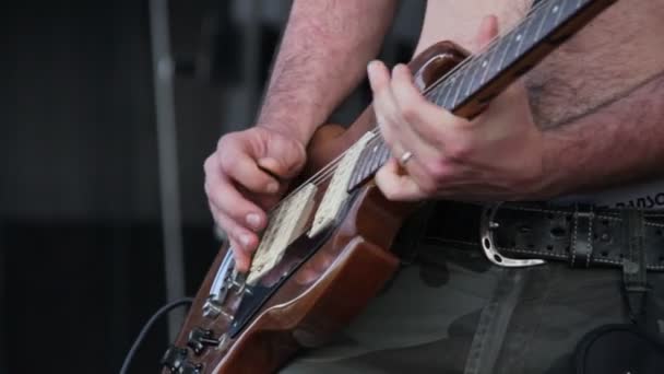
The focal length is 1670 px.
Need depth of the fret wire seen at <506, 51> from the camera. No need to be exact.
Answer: 95 cm
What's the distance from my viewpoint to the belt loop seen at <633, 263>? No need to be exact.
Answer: 111 cm
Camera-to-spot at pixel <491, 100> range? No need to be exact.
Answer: 98 cm
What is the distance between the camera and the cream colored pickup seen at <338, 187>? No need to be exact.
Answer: 116 cm
